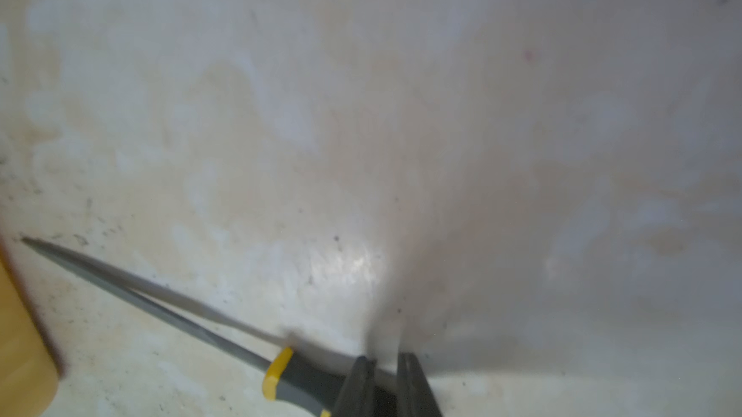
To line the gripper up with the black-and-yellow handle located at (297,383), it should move 3.1 centimeters left and 1.0 centimeters down.
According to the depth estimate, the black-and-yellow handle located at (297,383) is 9.8 centimeters from the camera.
